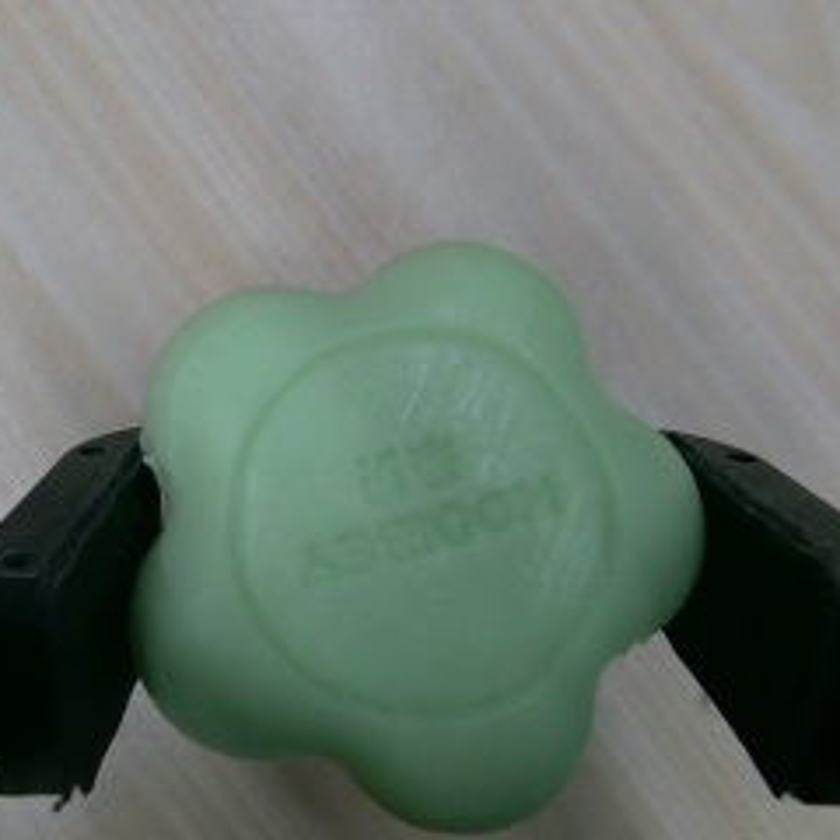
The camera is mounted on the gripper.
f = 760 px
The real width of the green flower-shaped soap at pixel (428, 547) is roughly 5.7 cm.
